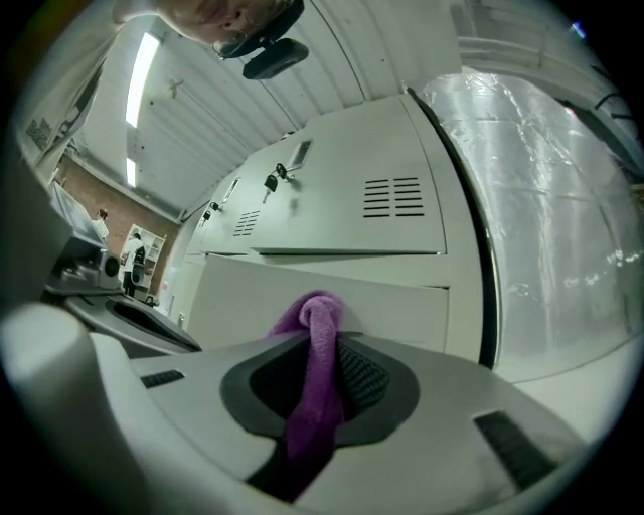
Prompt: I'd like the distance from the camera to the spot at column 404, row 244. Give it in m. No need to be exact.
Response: 0.14 meters

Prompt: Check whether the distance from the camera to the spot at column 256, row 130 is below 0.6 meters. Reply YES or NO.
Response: NO

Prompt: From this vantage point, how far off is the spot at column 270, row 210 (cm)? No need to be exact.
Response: 25 centimeters

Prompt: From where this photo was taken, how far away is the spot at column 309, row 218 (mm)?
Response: 200 millimeters

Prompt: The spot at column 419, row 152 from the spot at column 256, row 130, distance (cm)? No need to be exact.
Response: 187 centimeters

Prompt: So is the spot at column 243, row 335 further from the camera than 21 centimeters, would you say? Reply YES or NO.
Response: NO

